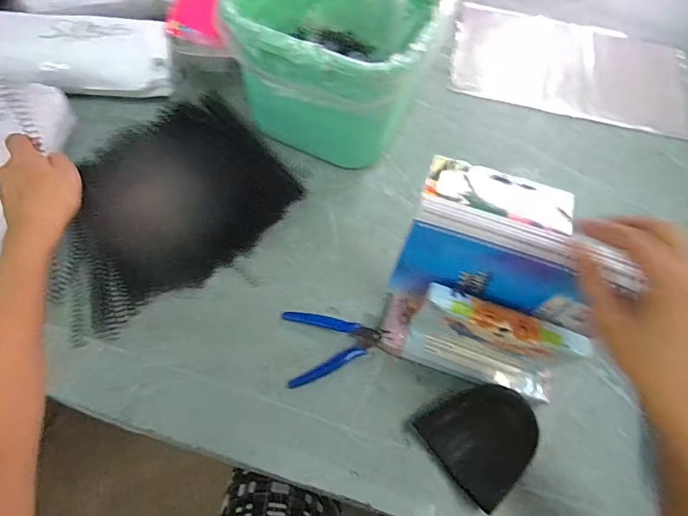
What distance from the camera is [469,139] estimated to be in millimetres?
641

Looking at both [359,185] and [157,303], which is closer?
[157,303]

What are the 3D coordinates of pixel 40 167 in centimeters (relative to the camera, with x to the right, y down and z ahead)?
(-27.9, -8.3, 36.2)

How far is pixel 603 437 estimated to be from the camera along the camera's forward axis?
0.462m

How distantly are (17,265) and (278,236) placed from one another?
285 mm

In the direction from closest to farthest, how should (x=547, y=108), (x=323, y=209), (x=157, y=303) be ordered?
(x=157, y=303) → (x=323, y=209) → (x=547, y=108)

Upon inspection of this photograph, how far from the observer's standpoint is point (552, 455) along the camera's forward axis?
1.463ft

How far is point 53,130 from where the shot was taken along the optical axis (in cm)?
53.0

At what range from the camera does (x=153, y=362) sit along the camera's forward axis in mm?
452

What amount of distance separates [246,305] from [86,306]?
180 mm

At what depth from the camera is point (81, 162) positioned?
0.521 meters

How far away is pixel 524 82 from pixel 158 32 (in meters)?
0.610

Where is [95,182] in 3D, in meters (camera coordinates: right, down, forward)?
(-0.320, -0.097, 0.510)

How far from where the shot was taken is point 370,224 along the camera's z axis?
556mm

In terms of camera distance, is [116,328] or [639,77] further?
[639,77]

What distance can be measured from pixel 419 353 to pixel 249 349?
191mm

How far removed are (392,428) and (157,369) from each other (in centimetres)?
26.8

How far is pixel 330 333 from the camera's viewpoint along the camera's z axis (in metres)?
0.483

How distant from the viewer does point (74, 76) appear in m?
0.587

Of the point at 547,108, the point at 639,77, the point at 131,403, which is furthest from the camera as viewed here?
the point at 639,77

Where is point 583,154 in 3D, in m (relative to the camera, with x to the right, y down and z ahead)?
(0.353, -0.153, 0.633)

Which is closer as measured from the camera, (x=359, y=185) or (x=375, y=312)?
(x=375, y=312)

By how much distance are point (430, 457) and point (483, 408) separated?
0.076 m
